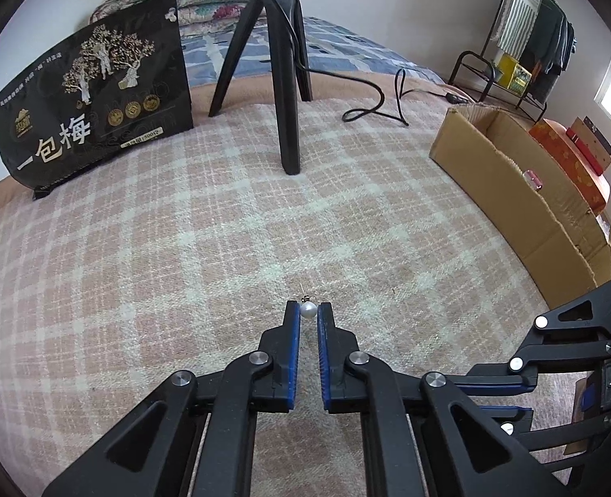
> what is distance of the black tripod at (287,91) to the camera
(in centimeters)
16.3
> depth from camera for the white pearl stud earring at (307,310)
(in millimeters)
133
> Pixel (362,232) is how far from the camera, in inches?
6.5
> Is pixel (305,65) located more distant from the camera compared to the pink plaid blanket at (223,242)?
yes
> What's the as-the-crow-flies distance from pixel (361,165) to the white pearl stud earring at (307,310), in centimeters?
13.5
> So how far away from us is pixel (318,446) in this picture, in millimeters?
98
